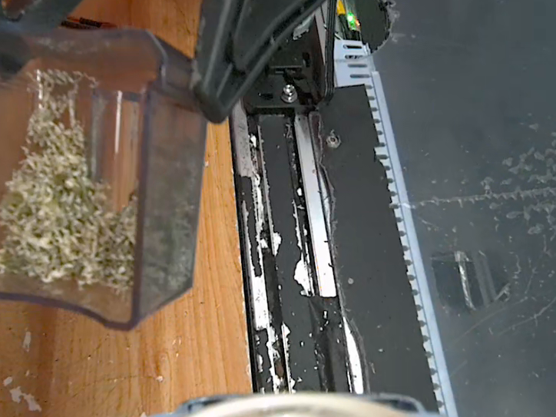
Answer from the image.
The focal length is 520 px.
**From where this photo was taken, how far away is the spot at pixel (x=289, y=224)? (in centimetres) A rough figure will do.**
Around 38 centimetres

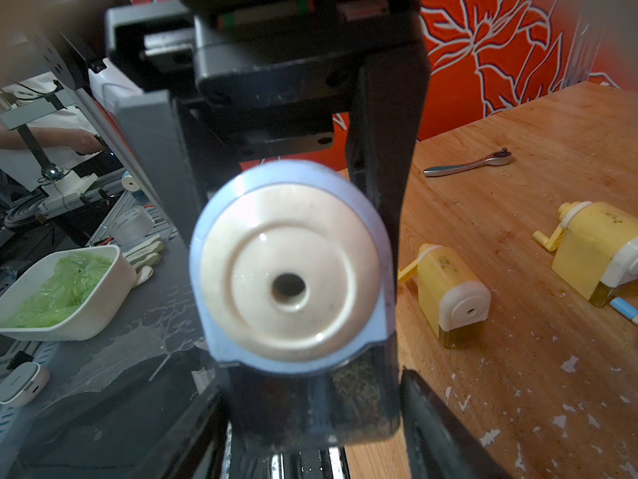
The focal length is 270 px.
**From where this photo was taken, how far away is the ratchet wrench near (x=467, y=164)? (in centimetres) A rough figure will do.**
Around 51 centimetres

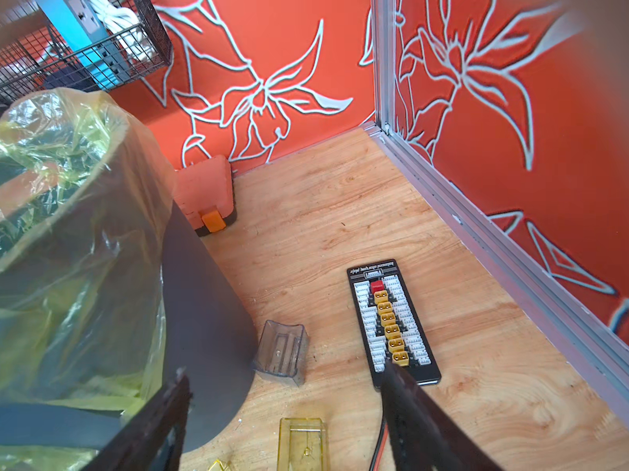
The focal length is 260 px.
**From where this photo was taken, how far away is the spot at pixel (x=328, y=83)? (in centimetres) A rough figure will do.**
Around 58 centimetres

